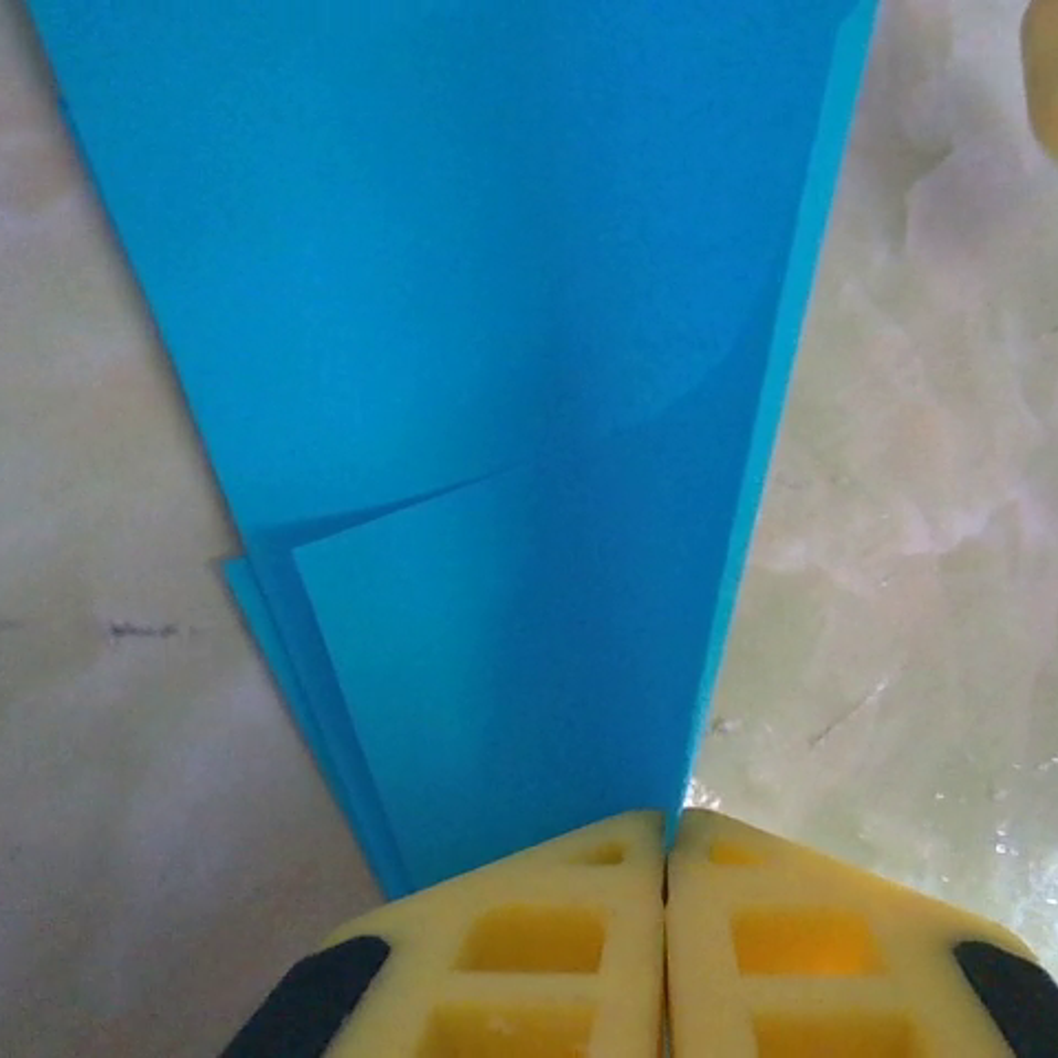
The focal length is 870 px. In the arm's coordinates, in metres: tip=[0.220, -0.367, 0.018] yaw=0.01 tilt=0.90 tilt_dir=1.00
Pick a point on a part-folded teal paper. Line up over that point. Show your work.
Part-folded teal paper: at (472, 258)
Spot straight below the gripper: (646, 795)
Error right in the picture ≈ -0.025 m
Error up in the picture ≈ 0.057 m
Picture right, in the arm's axes = (cos(yaw), sin(yaw)) = (cos(0.01), sin(0.01)) = (1.000, 0.010)
Picture up, in the arm's axes = (-sin(yaw), cos(yaw)) = (-0.010, 1.000)
Move = error right * picture right + error up * picture up = -0.025 * (1.000, 0.010) + 0.057 * (-0.010, 1.000) = (-0.026, 0.057) m
Target = tip + move = (0.220, -0.367) + (-0.026, 0.057) = (0.194, -0.310) m
Distance to move = sqrt((-0.026)^2 + 0.057^2) = 0.063 m
Lined up to begin with (within 0.02 m)? 0.063 >= 0.02, so no
